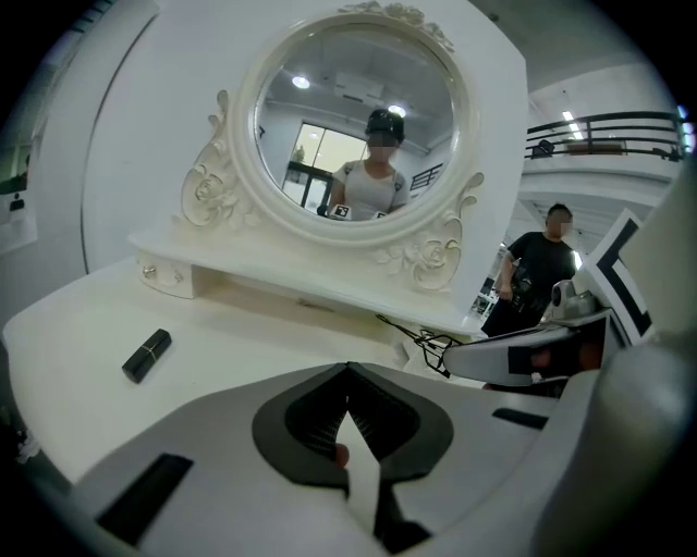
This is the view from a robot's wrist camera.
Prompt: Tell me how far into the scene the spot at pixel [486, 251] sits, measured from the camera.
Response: approx. 394 mm

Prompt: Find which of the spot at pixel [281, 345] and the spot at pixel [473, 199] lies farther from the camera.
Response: the spot at pixel [473, 199]

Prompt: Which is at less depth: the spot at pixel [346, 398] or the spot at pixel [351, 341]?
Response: the spot at pixel [346, 398]

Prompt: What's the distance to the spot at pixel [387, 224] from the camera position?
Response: approx. 305 mm

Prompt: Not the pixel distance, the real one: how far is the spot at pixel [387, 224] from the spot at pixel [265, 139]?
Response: approx. 321 mm

